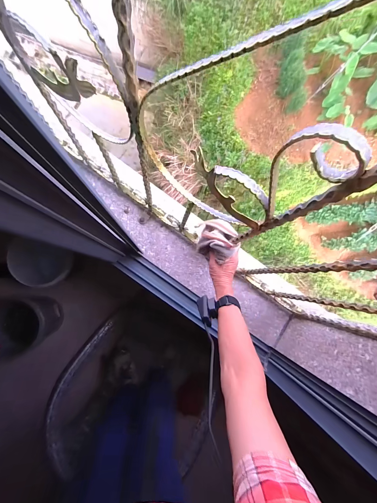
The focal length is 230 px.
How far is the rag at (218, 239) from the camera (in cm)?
59.1
